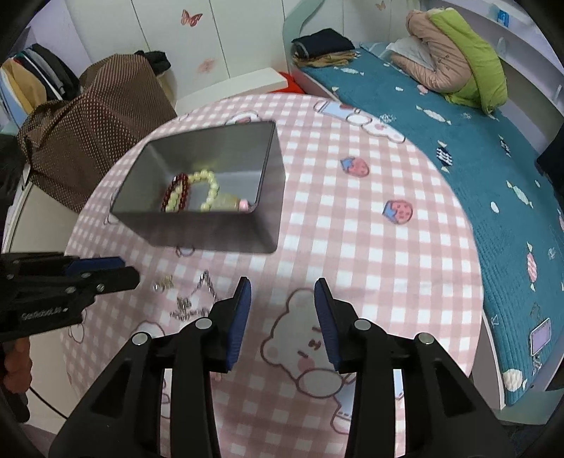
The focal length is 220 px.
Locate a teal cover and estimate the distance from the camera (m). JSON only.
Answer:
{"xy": [458, 141], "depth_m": 0.585}

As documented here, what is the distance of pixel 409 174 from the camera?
204 mm

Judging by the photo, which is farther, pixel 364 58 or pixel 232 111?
pixel 364 58

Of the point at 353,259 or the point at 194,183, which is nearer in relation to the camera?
the point at 353,259

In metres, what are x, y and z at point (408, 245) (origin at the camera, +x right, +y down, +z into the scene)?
(0.112, 0.014, 0.169)

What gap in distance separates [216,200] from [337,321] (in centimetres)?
17.1

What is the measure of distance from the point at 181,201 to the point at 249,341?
0.503 feet

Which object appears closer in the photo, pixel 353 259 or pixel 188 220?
pixel 188 220

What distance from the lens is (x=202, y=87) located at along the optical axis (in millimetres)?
1080

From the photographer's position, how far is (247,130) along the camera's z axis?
0.588ft

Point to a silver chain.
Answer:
[197, 292]

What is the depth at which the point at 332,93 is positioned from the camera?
0.82 metres

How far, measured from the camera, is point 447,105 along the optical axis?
0.71m

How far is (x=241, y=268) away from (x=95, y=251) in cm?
22.6

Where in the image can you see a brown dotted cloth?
(95, 116)

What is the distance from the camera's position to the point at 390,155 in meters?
0.22

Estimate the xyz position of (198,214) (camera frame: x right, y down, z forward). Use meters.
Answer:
(-0.053, -0.010, 0.134)

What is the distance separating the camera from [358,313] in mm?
152

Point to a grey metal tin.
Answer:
[271, 197]

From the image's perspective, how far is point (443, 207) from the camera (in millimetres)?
179

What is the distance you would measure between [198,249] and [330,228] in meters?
0.12
